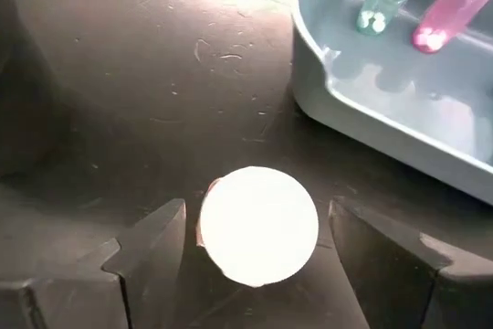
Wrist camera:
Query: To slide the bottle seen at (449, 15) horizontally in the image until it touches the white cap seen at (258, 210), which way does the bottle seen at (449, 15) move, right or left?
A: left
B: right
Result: A
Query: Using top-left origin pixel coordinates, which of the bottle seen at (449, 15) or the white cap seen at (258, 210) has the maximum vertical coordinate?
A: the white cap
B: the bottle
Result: A
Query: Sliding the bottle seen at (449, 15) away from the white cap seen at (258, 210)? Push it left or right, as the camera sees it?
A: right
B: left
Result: A
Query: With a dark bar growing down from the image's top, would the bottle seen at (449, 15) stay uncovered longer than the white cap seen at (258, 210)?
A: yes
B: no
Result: B
